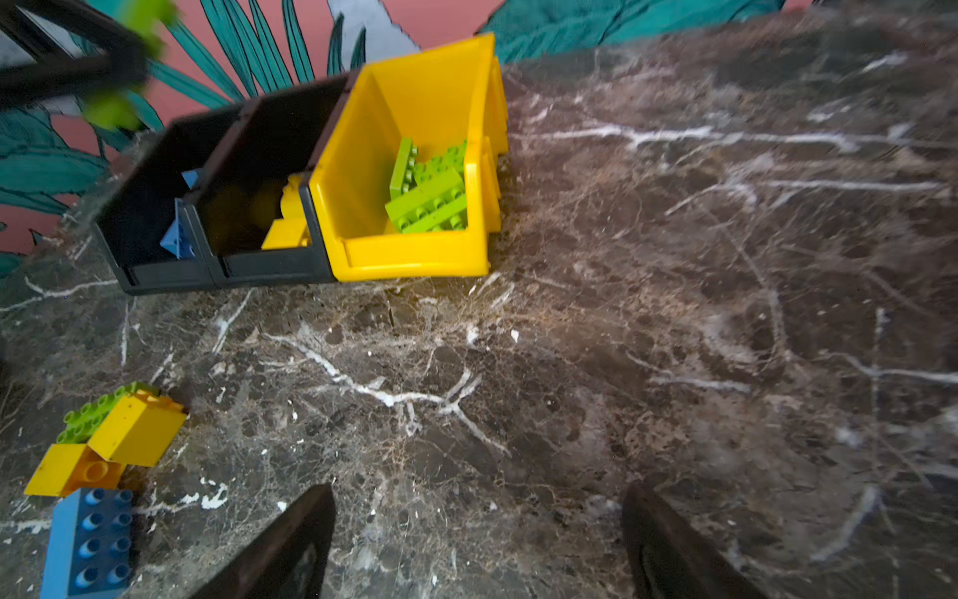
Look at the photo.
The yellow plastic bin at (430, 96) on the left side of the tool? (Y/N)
Y
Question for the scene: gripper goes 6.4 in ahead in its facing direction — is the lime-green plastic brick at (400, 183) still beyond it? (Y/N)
Y
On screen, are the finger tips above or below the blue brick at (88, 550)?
The finger tips appear above the blue brick at (88, 550) in the 2D image.
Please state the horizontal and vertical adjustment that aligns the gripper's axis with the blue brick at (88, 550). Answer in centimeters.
It's 23.9 cm left and 12.9 cm down in the gripper's frame.
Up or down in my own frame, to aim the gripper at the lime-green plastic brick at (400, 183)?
You'd move up.
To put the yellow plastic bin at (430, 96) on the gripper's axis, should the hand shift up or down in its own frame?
Shift up.
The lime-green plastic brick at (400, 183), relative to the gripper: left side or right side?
Hmm, left.
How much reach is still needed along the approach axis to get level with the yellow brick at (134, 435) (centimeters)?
The yellow brick at (134, 435) is 11.9 cm ahead.
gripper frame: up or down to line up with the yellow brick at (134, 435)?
You'd move down.
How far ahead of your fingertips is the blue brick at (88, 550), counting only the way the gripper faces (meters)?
Looks like 0.063 m.
